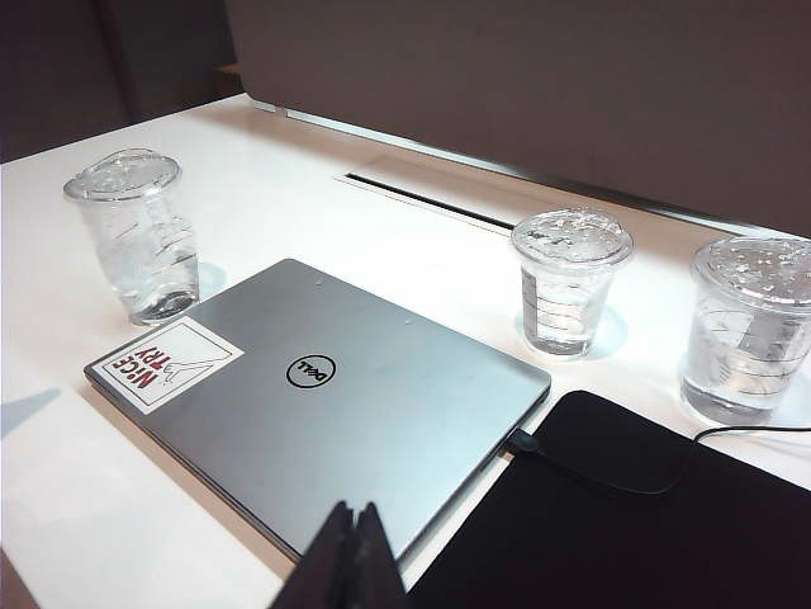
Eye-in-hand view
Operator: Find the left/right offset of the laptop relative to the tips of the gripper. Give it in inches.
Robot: left by 3.3
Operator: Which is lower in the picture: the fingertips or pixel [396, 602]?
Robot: pixel [396, 602]
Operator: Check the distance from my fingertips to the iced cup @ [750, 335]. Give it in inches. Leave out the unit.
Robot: 14.6
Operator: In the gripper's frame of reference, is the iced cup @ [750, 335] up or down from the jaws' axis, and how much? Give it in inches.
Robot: down by 5.4
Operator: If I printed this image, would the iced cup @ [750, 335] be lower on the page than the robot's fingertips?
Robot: no
